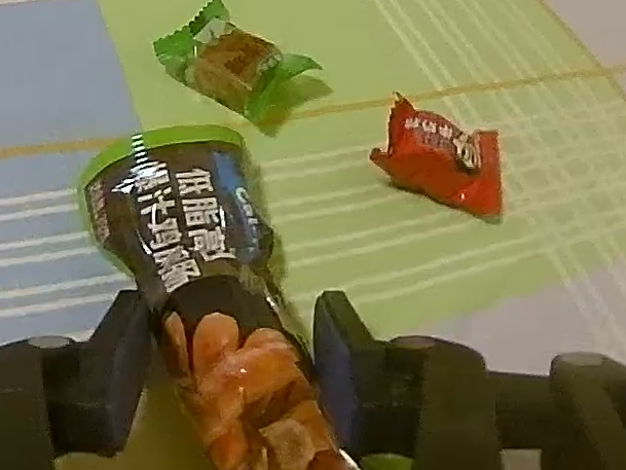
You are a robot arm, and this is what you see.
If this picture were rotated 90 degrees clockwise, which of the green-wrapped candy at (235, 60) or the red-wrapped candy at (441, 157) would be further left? The red-wrapped candy.
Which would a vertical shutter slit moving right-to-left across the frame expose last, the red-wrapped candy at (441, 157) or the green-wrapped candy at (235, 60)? The green-wrapped candy.
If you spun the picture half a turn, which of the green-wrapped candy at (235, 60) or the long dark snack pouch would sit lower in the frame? The green-wrapped candy.
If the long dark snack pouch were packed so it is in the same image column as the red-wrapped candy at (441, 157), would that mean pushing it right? Yes.
